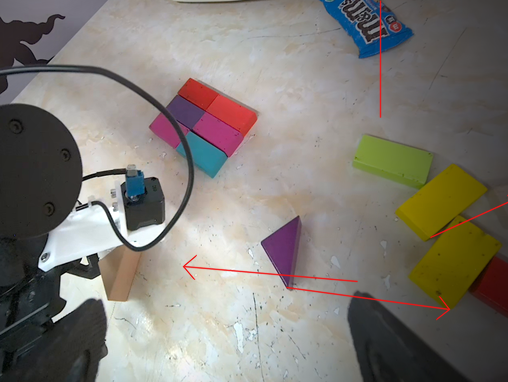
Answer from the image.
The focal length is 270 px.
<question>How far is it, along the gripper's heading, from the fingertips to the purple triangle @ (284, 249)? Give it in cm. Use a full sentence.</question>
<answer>Projected onto the approach axis, the distance from the fingertips to the purple triangle @ (284, 249) comes to 11.5 cm.</answer>
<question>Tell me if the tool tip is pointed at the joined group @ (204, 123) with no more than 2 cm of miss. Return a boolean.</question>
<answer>false</answer>
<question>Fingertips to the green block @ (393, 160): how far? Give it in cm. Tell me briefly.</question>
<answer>The green block @ (393, 160) sits 22.5 cm from the gripper's fingertips.</answer>
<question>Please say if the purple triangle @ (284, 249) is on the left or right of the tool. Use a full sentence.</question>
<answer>The side of the gripper that the purple triangle @ (284, 249) is on is the right.</answer>
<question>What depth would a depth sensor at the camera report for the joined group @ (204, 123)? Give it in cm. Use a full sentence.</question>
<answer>Looking through the camera, the joined group @ (204, 123) is about 34.4 cm away.</answer>
